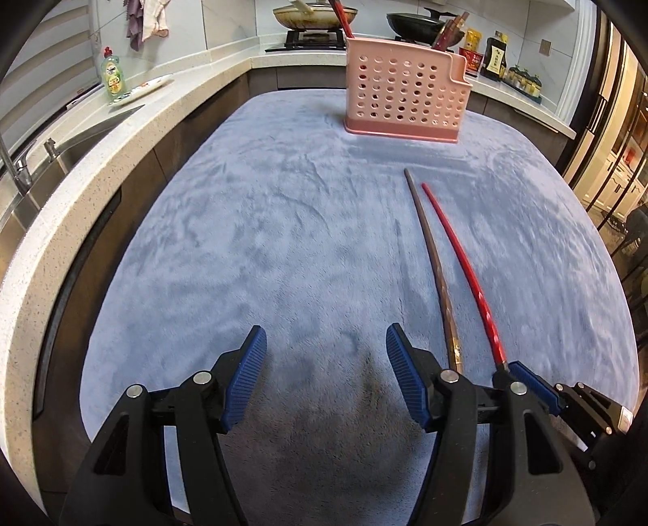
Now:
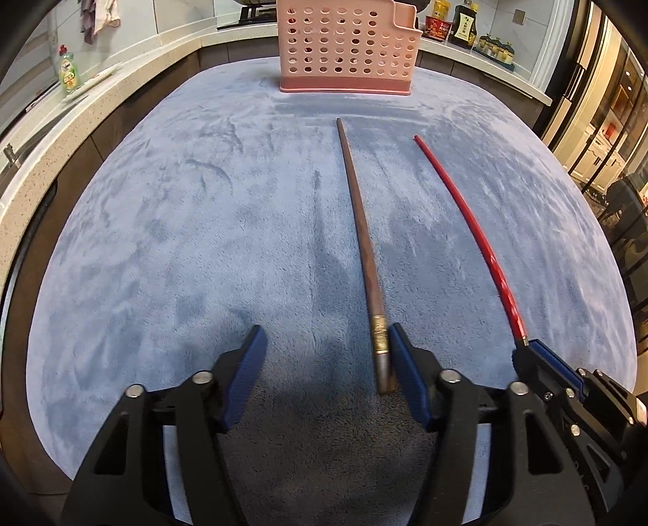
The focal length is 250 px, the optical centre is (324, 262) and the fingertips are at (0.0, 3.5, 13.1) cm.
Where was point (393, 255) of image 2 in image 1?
[457, 293]
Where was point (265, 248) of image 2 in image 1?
[365, 284]
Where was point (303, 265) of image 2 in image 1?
[395, 298]
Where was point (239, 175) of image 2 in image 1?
[331, 216]
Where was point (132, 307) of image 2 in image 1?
[243, 327]
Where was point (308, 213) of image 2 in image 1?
[395, 256]
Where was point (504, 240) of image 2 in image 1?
[533, 281]
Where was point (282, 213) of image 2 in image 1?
[375, 255]
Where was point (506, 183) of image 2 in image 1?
[537, 231]
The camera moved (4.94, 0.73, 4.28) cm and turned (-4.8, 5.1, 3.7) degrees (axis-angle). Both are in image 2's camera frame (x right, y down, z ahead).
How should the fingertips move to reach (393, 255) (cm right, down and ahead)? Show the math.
Same point in image 1: (457, 293)
Lens distortion: too large to triangulate
Estimated depth ≈ 14.5 cm
Right of the camera = (x − centre x) × depth ÷ focal length = (393 − 324) × 14.5 ÷ 250 = 4.0 cm
Down from the camera = (y − centre y) × depth ÷ focal length = (255 − 262) × 14.5 ÷ 250 = -0.4 cm
Offset = (right, down, depth) − fingertips = (4.0, -0.4, 14.5) − (0.0, 3.5, 13.1) = (4.0, -3.9, 1.4) cm
Would closing now pinch that exact spot? no
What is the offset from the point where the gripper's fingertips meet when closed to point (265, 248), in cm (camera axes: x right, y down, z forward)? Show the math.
Same point in image 1: (365, 284)
Lens distortion: small
Without the rotation = (365, 284) rotated by (4.8, -5.1, -3.7) degrees = (343, 261)
Parallax in x = 343 − 265 = 78 px
Pixels from centre = 343 − 324 = 19 px
Depth = (focal length × move right − pixels from centre × move ahead) ÷ parallax = (250 × 4.94 − 19 × 4.28) ÷ 78 = (1235 − 81.32) ÷ 78 = 1153.68 ÷ 78 = 14.8 cm
Right of the camera = (x − centre x) × depth ÷ focal length = (265 − 324) × 14.8 ÷ 250 = -3.5 cm
Down from the camera = (y − centre y) × depth ÷ focal length = (248 − 262) × 14.8 ÷ 250 = -0.8 cm
Offset = (right, down, depth) − fingertips = (-3.5, -0.8, 14.8) − (0.0, 3.5, 13.1) = (-3.5, -4.3, 1.7) cm
Would closing now pinch that exact spot? no
